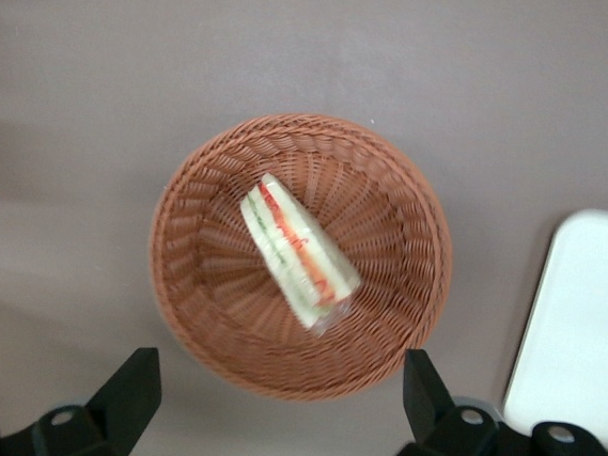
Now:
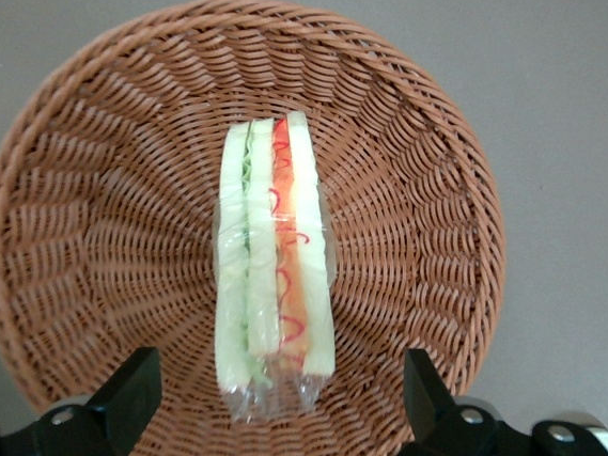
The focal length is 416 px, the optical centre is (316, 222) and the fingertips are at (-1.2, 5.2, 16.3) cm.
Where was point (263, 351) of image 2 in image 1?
[314, 305]
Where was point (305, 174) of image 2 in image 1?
[287, 207]
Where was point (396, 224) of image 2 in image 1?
[381, 209]
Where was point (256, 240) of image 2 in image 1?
[285, 256]
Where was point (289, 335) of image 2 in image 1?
[321, 289]
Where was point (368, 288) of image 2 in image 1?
[375, 254]
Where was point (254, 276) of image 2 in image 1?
[292, 273]
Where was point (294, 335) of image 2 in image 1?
[324, 288]
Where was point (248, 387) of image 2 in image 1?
[318, 320]
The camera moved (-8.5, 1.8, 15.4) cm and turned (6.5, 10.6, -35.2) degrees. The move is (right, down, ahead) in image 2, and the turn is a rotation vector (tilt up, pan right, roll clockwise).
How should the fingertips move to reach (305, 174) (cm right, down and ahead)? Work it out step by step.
Same point in image 1: (287, 207)
Lens distortion: small
Without the rotation = (287, 207) rotated by (-6.5, -10.6, 35.2) degrees = (213, 214)
Parallax in x = 213 − 305 = -92 px
Pixels from centre = 213 − 316 = -103 px
Depth = (focal length × move right − pixels from centre × move ahead) ÷ parallax = (416 × (-8.5) − (-103) × 15.4) ÷ (-92) = (-3536 − (-1586.2)) ÷ (-92) = -1949.8 ÷ (-92) = 21.2 cm
Right of the camera = (x − centre x) × depth ÷ focal length = (305 − 316) × 21.2 ÷ 416 = -0.6 cm
Down from the camera = (y − centre y) × depth ÷ focal length = (174 − 222) × 21.2 ÷ 416 = -2.4 cm
From the fingertips = (right, down, depth) − fingertips = (-0.6, -2.4, 21.2) − (-1.2, 5.2, 16.3) = (0.6, -7.6, 4.9) cm
If I closed now, would that point be between the fingertips? no
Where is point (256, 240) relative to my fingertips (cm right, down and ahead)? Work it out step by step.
Same point in image 1: (285, 256)
Lens distortion: small
Without the rotation = (285, 256) rotated by (-6.5, -10.6, 35.2) degrees = (180, 254)
Parallax in x = 180 − 256 = -76 px
Pixels from centre = 180 − 316 = -136 px
Depth = (focal length × move right − pixels from centre × move ahead) ÷ parallax = (416 × (-8.5) − (-136) × 15.4) ÷ (-76) = (-3536 − (-2094.4)) ÷ (-76) = -1441.6 ÷ (-76) = 19.0 cm
Right of the camera = (x − centre x) × depth ÷ focal length = (256 − 316) × 19.0 ÷ 416 = -2.7 cm
Down from the camera = (y − centre y) × depth ÷ focal length = (240 − 222) × 19.0 ÷ 416 = 0.8 cm
From the fingertips = (right, down, depth) − fingertips = (-2.7, 0.8, 19.0) − (-1.2, 5.2, 16.3) = (-1.5, -4.4, 2.7) cm
If I closed now, would that point be between the fingertips? no
